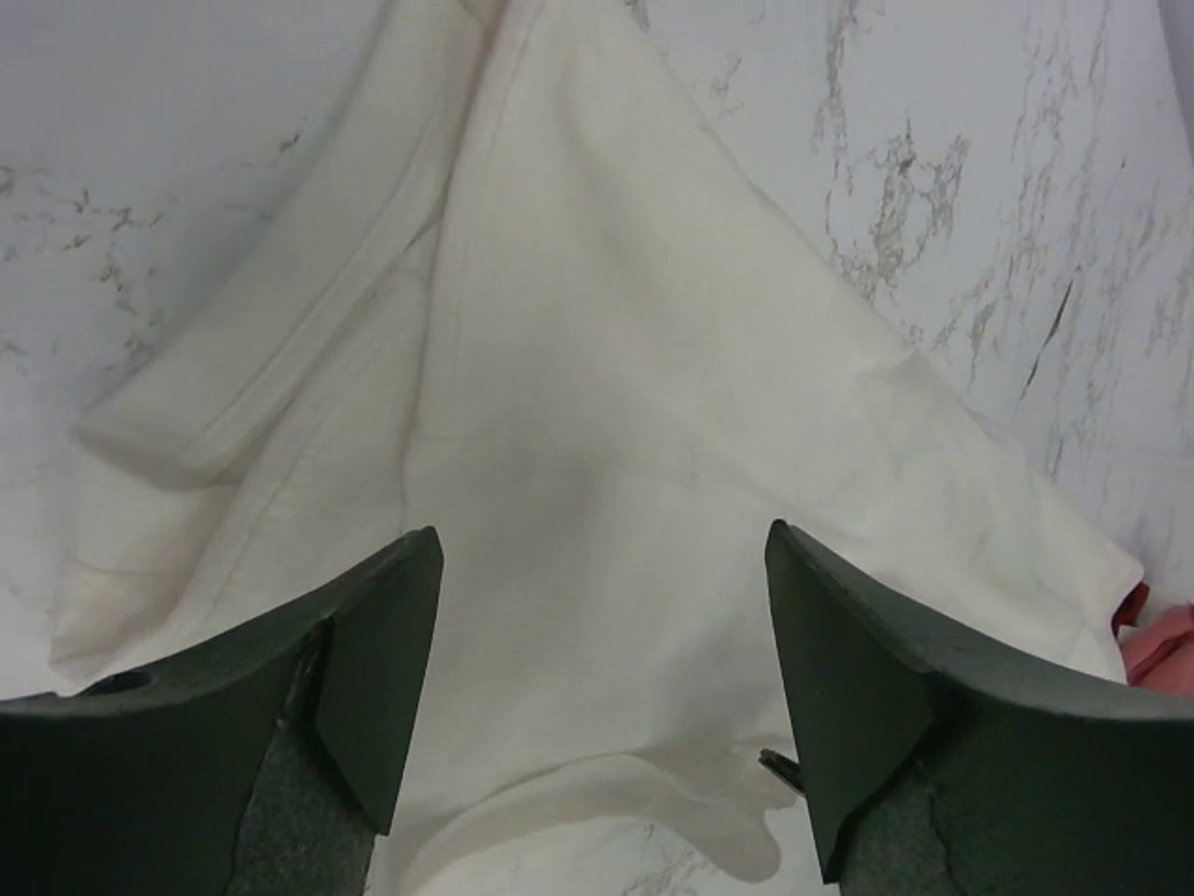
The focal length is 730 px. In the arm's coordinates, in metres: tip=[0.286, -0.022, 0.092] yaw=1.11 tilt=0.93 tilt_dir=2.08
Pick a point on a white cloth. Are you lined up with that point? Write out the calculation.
White cloth: pixel (528, 331)
Spot straight below the gripper: (443, 486)
Error right in the image ≈ 0.028 m
Error up in the image ≈ 0.043 m
Image right, in the arm's axes = (cos(yaw), sin(yaw)) = (cos(1.11), sin(1.11)) = (0.445, 0.896)
Image up, in the arm's axes = (-sin(yaw), cos(yaw)) = (-0.896, 0.445)
Move = error right × image right + error up × image up = 0.028 × (0.445, 0.896) + 0.043 × (-0.896, 0.445) = (-0.026, 0.044) m
Goal = tip + move = (0.286, -0.022) + (-0.026, 0.044) = (0.260, 0.022) m
Length of the move = √((-0.026)² + 0.044²) = 0.051 m
Lined up (within 0.02 m)? 0.051 ≥ 0.02, so no
